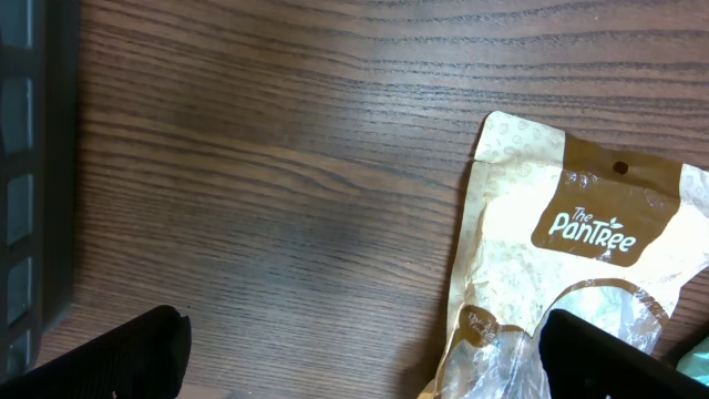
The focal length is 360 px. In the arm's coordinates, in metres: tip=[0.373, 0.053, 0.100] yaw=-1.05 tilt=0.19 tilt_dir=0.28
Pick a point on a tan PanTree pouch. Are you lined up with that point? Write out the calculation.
Tan PanTree pouch: pixel (584, 238)
Spot straight below the gripper: (344, 209)
Gap right in the picture ~ 0.131 m
Gap up in the picture ~ -0.013 m
Picture right, in the arm's axes = (cos(yaw), sin(yaw)) = (cos(-1.05), sin(-1.05)) = (0.498, -0.867)
Picture up, in the arm's axes = (-sin(yaw), cos(yaw)) = (0.867, 0.498)
Move = gap right * picture right + gap up * picture up = 0.131 * (0.498, -0.867) + (-0.013) * (0.867, 0.498) = (0.054, -0.120) m
Goal = tip + move = (0.373, 0.053) + (0.054, -0.120) = (0.427, -0.067) m
Distance to move = sqrt(0.054**2 + (-0.120)**2) = 0.132 m
Lined up (within 0.02 m)? 0.132 >= 0.02, so no
